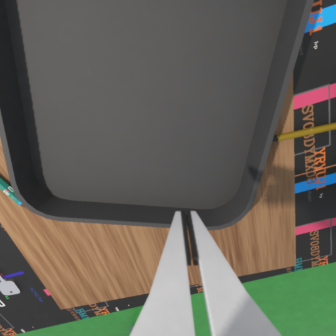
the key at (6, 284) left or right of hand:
Left.
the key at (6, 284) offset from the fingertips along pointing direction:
13.0 centimetres.
